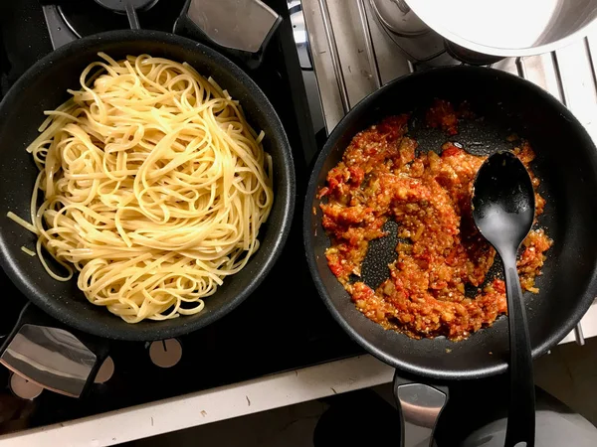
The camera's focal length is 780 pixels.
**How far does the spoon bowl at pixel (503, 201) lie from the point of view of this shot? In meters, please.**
0.719 m

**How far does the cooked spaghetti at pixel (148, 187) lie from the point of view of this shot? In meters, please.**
0.672 m

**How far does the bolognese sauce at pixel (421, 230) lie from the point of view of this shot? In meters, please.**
0.731 m

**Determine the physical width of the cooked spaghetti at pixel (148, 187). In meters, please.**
0.230 m

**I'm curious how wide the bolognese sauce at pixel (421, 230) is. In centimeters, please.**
21.6 cm

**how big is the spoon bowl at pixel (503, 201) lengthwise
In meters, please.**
0.094 m

